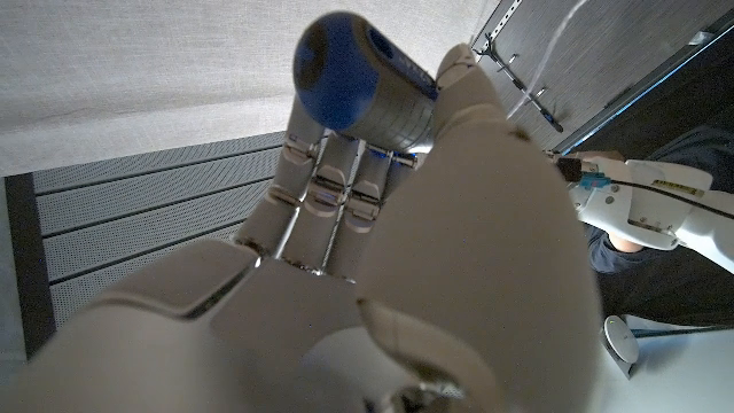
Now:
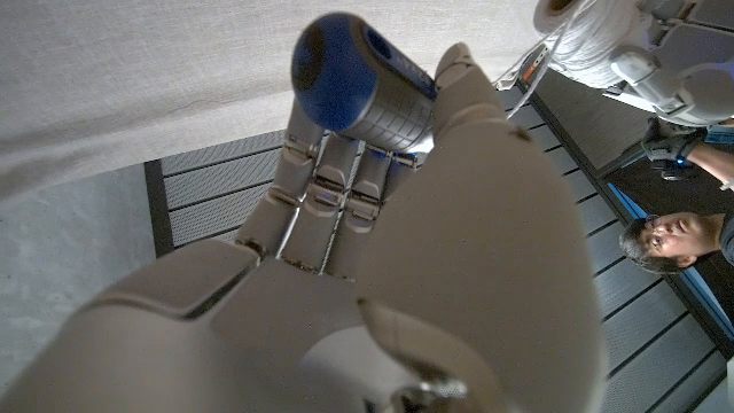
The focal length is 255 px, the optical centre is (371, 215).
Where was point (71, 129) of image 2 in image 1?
out of view
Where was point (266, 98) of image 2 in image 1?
[177, 110]
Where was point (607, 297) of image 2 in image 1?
hidden
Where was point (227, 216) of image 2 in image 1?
[130, 240]
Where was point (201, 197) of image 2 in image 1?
[93, 220]
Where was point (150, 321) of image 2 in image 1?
on the gripper
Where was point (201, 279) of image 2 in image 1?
on the gripper
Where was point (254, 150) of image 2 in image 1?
[168, 166]
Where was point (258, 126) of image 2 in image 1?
[167, 140]
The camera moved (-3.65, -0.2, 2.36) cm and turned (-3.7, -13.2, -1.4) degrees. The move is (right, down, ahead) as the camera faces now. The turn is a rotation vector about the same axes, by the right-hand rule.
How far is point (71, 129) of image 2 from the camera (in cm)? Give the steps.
Same point in image 1: out of view, so can't triangulate
Depth by eye ≈ 50.5 cm
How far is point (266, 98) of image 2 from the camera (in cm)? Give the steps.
Same point in image 1: (177, 110)
Lens distortion: small, but non-square pixels can throw off triangulation
Depth by eye ≈ 62.3 cm
